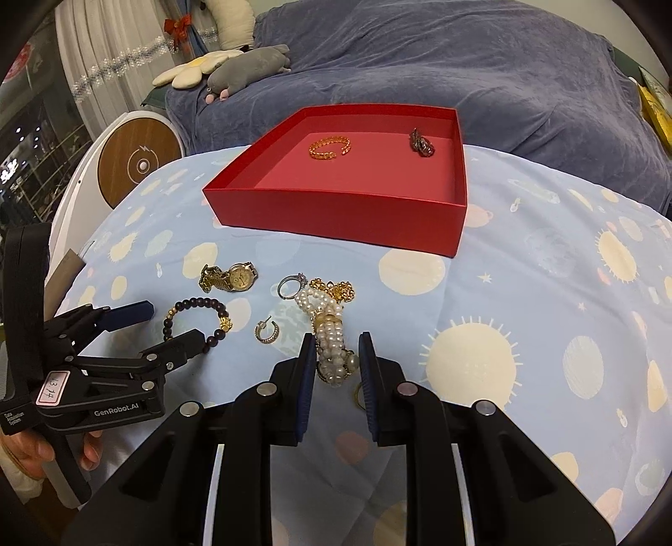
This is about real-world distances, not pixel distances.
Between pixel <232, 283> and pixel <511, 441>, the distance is 20.4 cm.
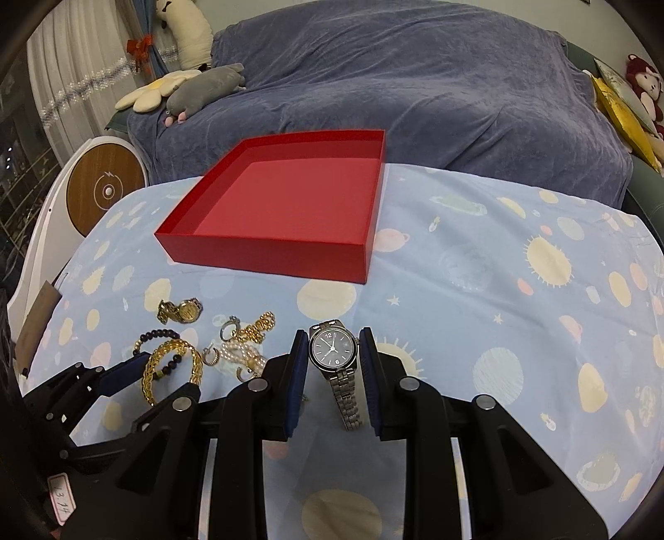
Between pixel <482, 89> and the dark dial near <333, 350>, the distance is 107.6 cm.
